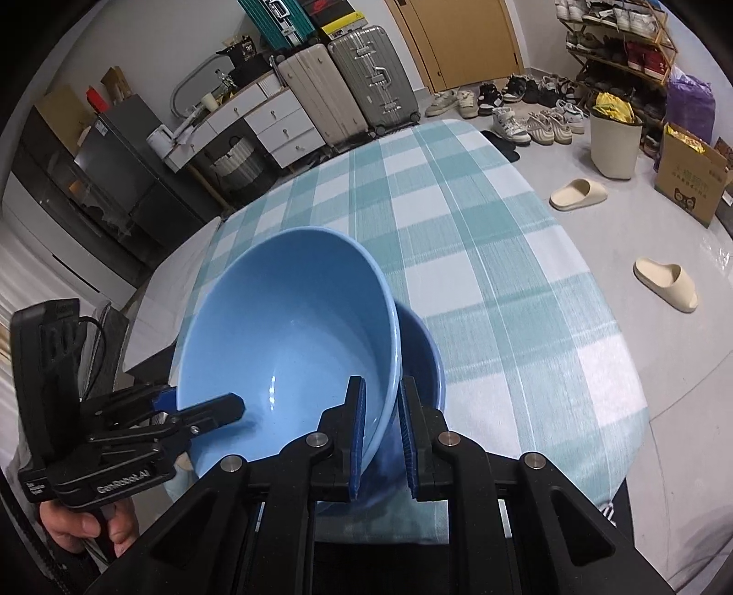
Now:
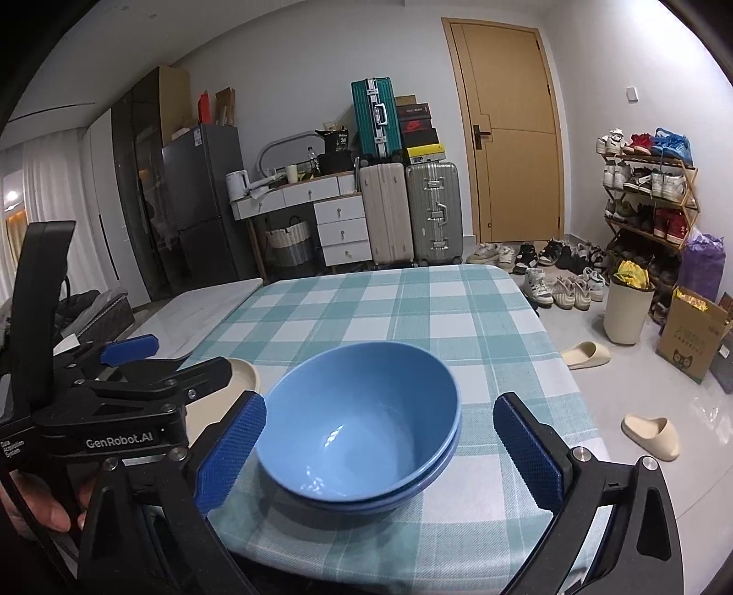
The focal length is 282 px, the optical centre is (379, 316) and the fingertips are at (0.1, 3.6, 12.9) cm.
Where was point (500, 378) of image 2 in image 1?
[489, 265]
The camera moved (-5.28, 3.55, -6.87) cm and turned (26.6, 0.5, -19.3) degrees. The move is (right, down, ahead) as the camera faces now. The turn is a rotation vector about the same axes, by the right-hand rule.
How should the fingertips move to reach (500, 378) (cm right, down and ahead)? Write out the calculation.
Same point in image 1: (489, 265)
Lens distortion: too large to triangulate
Depth by eye ≈ 34.3 cm
Right of the camera ≈ 16.0 cm
Down from the camera ≈ 8.2 cm
Offset = (right, down, depth) - fingertips = (16.0, 8.2, 34.3) - (0.1, 3.6, 12.9) = (15.9, 4.6, 21.4) cm
Between the fingers? no
